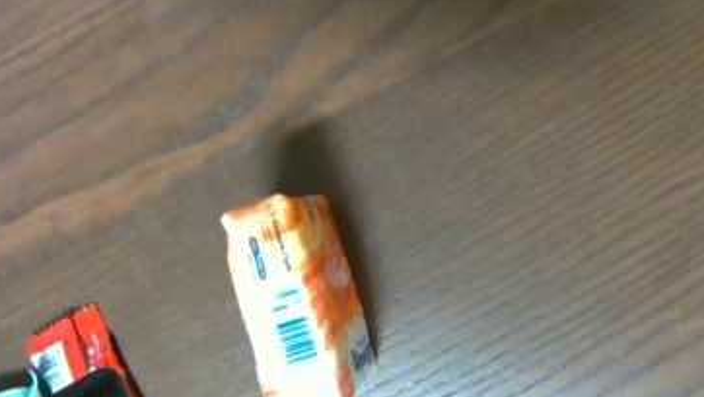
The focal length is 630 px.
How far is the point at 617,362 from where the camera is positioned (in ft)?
0.77

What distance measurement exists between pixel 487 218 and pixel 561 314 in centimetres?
4.7

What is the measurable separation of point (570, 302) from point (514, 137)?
6.9 cm

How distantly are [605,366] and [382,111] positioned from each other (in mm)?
134

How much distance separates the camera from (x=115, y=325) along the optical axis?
28.1 centimetres

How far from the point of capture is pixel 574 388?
0.24m

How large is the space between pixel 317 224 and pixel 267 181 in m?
0.05

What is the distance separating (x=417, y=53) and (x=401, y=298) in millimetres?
99

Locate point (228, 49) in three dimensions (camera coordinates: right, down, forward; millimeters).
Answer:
(-50, -62, 270)

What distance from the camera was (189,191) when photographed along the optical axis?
27.4 centimetres

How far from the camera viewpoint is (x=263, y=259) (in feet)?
0.69

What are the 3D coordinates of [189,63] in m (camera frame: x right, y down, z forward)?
(-0.067, -0.057, 0.274)

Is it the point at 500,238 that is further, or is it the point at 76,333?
the point at 76,333

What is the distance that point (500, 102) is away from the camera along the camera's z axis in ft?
0.81

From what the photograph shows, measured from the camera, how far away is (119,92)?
0.28m

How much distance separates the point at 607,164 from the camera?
0.776ft

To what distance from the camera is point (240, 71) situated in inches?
10.59

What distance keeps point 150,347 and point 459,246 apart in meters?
0.14

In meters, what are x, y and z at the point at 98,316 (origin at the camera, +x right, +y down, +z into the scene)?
(-0.105, 0.049, 0.282)

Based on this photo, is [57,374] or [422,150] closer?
[422,150]
